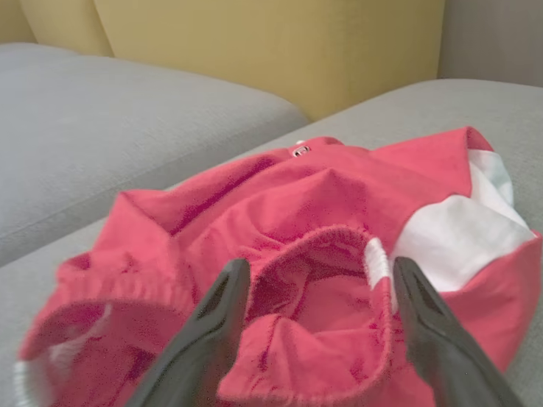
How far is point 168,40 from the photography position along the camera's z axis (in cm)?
105.0

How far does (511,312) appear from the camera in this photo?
0.13 meters

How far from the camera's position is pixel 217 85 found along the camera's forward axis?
32.49 inches

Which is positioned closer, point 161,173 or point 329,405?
point 329,405

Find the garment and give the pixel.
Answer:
[306, 279]

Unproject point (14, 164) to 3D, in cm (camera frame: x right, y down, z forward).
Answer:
(-35.7, -5.3, 55.2)

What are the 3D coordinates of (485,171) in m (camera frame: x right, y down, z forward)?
(0.124, -0.019, 0.195)

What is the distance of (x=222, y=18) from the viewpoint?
31.90 inches

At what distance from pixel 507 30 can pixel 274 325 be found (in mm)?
775

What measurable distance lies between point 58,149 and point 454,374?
61.9 centimetres

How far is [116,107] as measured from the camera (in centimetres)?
71.3

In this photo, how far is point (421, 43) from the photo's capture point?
660mm

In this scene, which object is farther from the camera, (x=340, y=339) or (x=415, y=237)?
(x=415, y=237)

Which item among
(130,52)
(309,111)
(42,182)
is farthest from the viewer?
(130,52)

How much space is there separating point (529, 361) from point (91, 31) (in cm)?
176.6

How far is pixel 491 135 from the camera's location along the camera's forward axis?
35.4 centimetres

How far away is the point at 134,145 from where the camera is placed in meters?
0.55

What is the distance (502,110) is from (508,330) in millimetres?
377
